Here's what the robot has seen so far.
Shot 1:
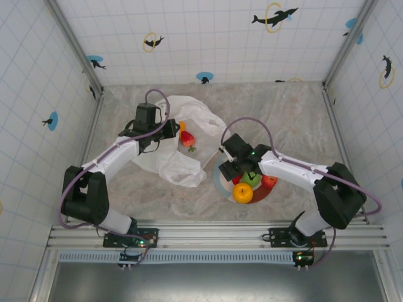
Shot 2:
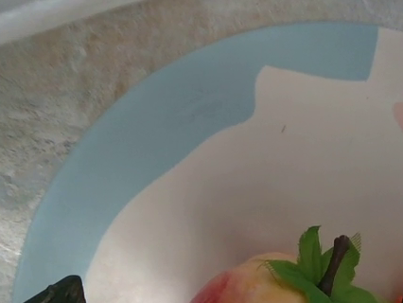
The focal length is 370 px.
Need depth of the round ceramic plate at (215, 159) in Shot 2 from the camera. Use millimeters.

151

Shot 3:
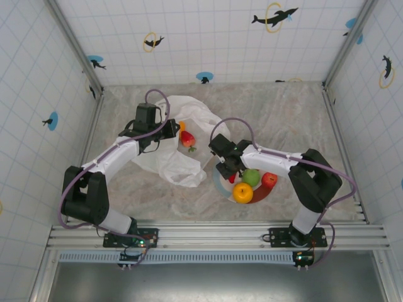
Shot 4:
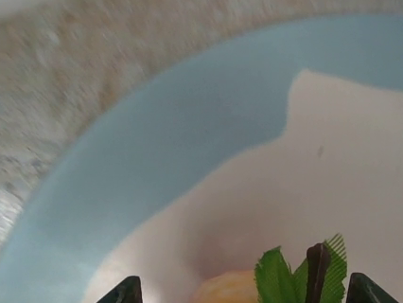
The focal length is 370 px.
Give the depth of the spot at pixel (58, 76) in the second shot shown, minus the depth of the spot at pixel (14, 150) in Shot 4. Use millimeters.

40

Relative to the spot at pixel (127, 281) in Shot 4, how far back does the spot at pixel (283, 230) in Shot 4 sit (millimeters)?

32

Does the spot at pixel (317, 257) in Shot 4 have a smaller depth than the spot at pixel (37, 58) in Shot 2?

Yes.

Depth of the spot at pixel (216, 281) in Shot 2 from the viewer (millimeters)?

109

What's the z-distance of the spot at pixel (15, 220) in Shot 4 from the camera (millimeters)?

122

